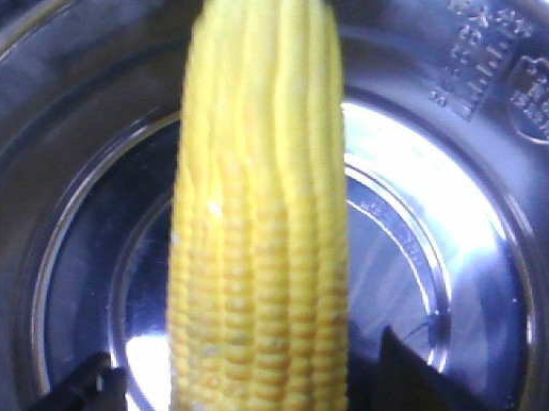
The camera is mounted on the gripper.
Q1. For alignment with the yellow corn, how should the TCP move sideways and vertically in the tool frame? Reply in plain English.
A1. 0.001 m to the right and 0.027 m up, then it's aligned.

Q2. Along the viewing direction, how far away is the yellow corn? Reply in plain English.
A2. Approximately 0.102 m.

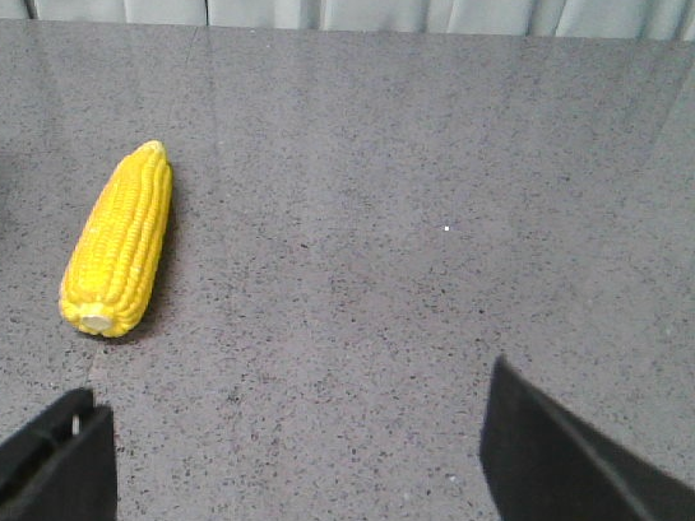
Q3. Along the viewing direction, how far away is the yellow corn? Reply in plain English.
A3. Approximately 0.355 m.

